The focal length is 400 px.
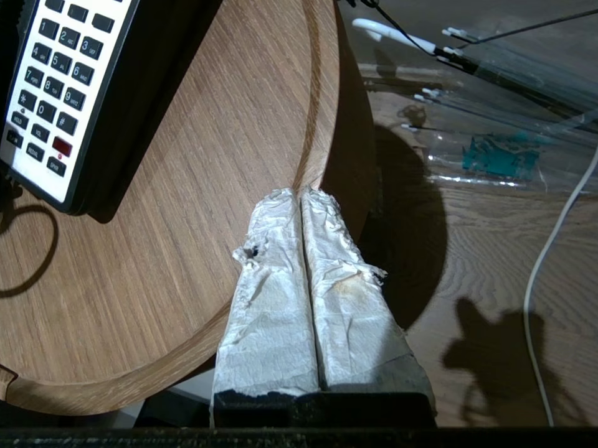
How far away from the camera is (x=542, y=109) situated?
57.8 cm

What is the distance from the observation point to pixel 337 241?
0.098m

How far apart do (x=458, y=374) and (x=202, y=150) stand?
70.7 cm

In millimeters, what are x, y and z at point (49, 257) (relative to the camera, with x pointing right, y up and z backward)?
(-175, -23, -265)

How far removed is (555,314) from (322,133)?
691mm

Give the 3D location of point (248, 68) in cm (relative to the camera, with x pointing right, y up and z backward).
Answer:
(-2.9, 8.9, -22.6)

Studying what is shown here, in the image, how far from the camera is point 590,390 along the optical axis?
0.701 meters

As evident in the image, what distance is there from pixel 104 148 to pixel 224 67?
85mm

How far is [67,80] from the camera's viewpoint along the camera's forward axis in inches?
8.69

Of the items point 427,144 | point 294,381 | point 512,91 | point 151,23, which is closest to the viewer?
point 294,381

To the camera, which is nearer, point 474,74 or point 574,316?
point 474,74

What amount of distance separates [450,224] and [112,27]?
67.9cm

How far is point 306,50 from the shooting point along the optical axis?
0.695ft

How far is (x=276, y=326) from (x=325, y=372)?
0.040 ft

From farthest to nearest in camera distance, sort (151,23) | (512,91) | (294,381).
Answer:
(512,91)
(151,23)
(294,381)

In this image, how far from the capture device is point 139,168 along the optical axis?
0.813ft

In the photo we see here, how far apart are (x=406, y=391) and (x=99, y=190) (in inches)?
8.62

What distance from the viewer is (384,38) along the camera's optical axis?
2.005 ft

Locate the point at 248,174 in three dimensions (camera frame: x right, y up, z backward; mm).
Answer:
(-28, 28, -222)

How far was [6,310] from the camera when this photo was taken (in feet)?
0.900

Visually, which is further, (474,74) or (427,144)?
(427,144)

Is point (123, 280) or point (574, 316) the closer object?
point (123, 280)

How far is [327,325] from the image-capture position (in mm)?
79
